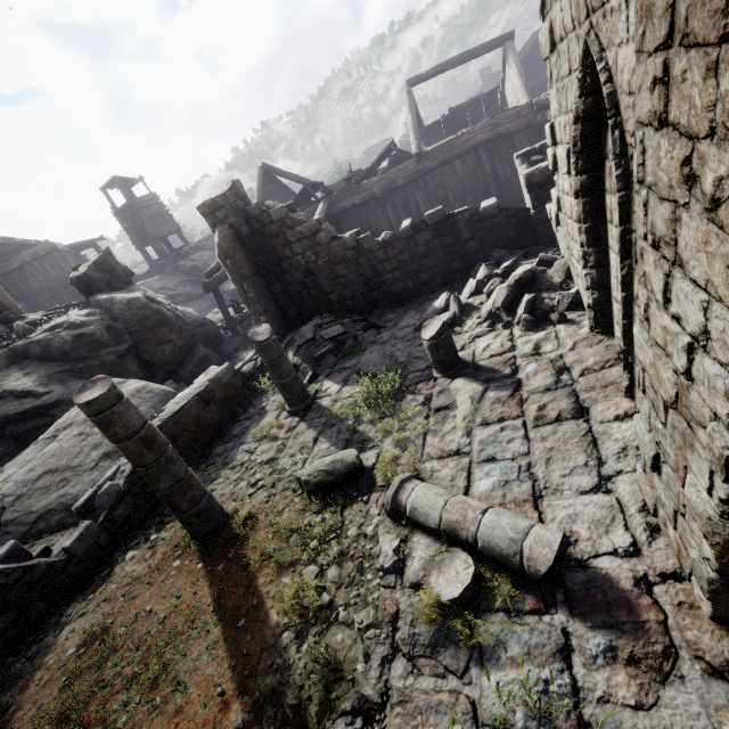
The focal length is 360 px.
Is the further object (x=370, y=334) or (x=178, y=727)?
(x=370, y=334)

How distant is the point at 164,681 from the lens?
14.2 ft

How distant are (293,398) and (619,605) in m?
7.09

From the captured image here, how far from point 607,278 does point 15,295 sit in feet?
132

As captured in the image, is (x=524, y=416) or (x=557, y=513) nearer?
(x=557, y=513)

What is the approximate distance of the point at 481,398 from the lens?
6512 mm

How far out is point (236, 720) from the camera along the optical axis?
12.2 ft

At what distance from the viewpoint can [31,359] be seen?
1424 centimetres

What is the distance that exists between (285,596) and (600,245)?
269 inches

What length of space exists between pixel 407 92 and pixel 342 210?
684 centimetres

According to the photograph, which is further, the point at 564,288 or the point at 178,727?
the point at 564,288

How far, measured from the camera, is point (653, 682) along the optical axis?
2854mm

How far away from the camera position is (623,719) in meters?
2.76

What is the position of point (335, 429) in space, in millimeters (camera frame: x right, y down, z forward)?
(-619, 1397, 7773)

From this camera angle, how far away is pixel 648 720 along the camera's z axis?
2.71 meters

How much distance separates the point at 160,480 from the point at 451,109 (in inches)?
896

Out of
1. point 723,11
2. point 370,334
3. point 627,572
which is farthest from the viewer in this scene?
point 370,334

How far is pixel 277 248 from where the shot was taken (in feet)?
41.5

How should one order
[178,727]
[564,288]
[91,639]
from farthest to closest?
[564,288] > [91,639] > [178,727]

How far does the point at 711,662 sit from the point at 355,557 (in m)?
3.47

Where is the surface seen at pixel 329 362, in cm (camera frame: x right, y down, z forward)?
(-100, -5, 1049)

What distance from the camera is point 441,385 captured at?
291 inches

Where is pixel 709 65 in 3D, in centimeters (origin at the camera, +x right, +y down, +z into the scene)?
(141, -122, 149)
